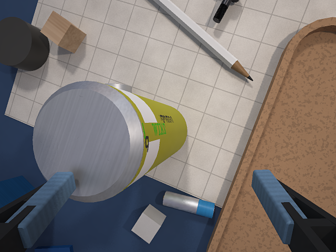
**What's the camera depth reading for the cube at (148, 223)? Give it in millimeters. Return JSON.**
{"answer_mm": 204}

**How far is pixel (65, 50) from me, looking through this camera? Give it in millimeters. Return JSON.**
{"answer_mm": 246}

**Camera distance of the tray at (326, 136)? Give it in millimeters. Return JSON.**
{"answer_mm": 181}

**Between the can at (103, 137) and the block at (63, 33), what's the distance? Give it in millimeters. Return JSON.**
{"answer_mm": 180}

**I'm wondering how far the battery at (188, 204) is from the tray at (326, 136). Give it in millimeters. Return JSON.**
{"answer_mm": 141}

